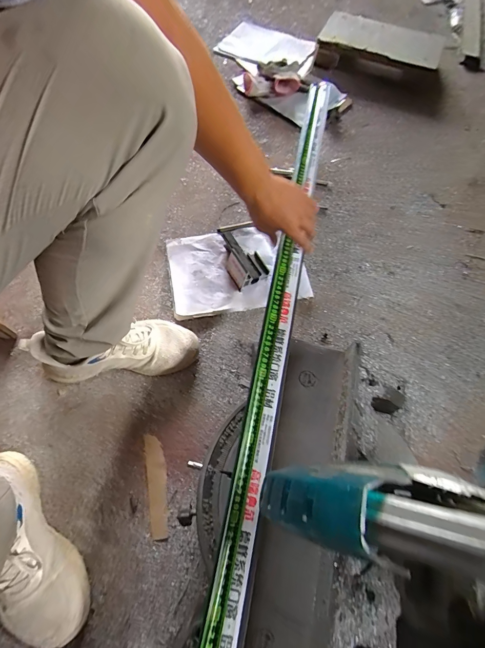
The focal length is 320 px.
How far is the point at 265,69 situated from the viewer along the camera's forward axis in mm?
999

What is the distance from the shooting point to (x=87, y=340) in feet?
1.556

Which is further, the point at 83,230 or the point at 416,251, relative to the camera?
the point at 416,251

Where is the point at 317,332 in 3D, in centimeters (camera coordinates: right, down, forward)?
(15.4, 1.8, 65.7)

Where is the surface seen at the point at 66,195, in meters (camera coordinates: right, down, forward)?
(-0.140, -0.102, 0.254)

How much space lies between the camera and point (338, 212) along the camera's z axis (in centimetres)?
79.6

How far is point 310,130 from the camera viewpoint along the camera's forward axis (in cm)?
73.2

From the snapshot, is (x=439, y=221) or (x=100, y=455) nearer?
(x=100, y=455)

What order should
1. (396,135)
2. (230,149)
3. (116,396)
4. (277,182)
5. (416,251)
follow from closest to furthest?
(230,149) < (277,182) < (116,396) < (416,251) < (396,135)

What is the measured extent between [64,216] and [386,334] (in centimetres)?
60.4

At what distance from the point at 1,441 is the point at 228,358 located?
421mm

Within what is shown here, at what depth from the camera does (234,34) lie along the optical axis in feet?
3.887

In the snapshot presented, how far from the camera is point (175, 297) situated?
0.671m

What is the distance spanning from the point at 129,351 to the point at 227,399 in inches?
7.69

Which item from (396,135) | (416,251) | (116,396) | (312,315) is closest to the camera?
(116,396)

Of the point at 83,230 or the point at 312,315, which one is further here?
the point at 312,315

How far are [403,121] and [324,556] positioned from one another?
1133 mm

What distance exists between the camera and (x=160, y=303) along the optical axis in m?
0.677

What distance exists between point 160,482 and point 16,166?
0.483 metres

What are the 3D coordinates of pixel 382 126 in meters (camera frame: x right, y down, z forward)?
(0.417, -0.590, 0.955)

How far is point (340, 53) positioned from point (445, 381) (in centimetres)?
102.4

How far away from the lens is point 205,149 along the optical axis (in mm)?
441

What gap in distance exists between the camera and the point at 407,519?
0.516ft
